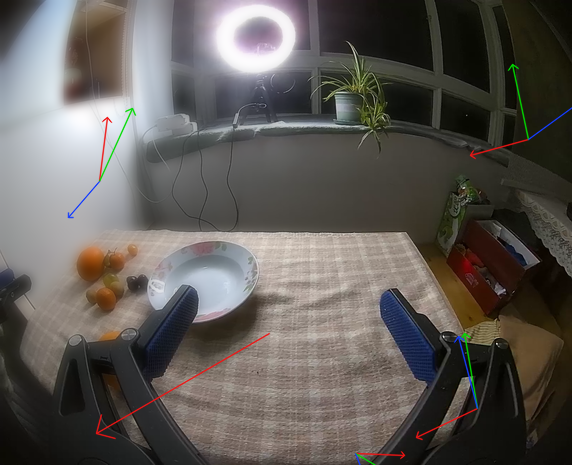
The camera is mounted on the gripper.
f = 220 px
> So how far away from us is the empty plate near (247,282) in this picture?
0.308 metres
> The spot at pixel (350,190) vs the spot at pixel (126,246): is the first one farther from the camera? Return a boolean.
true
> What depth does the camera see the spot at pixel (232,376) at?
0.201 metres
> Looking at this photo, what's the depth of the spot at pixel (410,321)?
0.077 metres
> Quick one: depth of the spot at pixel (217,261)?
0.366 metres
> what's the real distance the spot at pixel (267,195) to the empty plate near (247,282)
0.457 metres
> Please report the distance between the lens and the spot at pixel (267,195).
0.726 metres
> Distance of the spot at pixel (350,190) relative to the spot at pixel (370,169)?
0.098 metres
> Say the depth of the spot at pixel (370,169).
0.670 metres
